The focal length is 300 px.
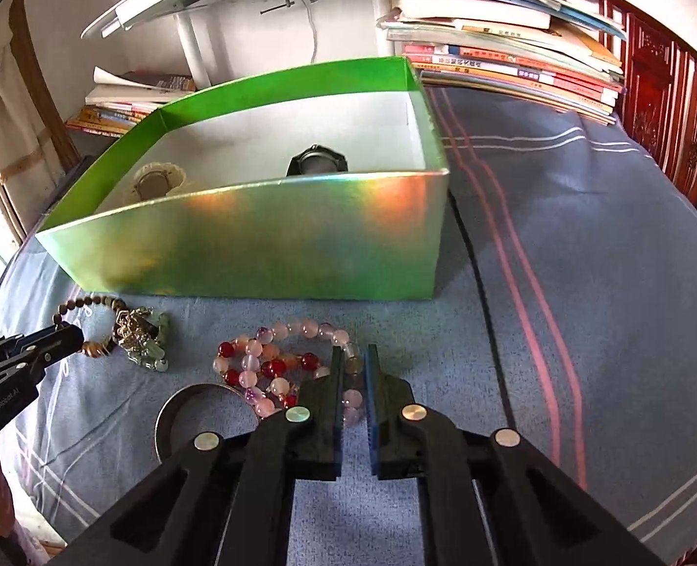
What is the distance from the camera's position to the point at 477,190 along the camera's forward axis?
18.7 cm

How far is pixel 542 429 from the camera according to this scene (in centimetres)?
9.7

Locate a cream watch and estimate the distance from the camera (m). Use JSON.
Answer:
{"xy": [154, 180], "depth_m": 0.221}

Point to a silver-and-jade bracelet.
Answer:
(142, 334)

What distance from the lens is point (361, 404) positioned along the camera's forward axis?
117 mm

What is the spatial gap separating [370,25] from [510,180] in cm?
44.4

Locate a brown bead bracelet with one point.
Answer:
(85,305)

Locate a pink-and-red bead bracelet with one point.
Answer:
(272, 357)

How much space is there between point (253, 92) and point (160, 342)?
0.237 metres

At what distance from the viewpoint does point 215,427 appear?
0.120 m

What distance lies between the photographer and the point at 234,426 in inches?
4.72

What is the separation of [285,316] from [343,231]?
63mm

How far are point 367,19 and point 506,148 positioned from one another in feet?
1.319

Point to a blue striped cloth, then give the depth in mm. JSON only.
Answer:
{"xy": [580, 253], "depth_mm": 146}

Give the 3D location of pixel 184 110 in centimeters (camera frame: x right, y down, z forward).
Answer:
(-17.7, -18.4, 25.0)

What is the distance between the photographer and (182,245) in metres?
0.126

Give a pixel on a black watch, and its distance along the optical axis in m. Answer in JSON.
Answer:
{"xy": [317, 159], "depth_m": 0.189}

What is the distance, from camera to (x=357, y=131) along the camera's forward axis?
25.9 centimetres

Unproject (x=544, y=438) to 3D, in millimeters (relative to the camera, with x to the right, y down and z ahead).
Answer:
(81, 66, 94)

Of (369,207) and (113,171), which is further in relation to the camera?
(113,171)

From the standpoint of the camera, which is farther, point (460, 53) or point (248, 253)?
point (460, 53)

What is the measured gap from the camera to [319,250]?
0.122 m

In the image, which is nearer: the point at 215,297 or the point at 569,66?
the point at 215,297
